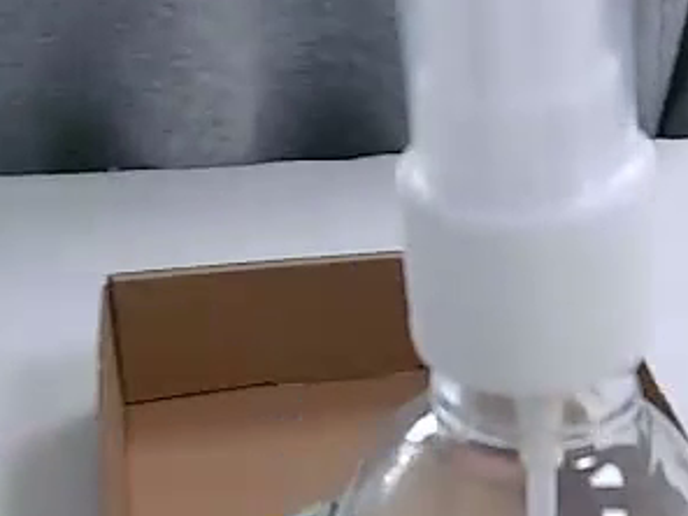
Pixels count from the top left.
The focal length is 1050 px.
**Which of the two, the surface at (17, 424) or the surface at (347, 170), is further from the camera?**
The surface at (347, 170).

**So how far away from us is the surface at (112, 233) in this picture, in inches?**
17.6 in.

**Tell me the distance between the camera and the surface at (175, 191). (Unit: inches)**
18.5 in.

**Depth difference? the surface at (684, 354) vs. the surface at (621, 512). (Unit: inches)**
10.6 in.

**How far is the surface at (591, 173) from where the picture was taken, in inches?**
3.3 in.

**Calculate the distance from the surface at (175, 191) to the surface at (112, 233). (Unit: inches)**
1.4 in.

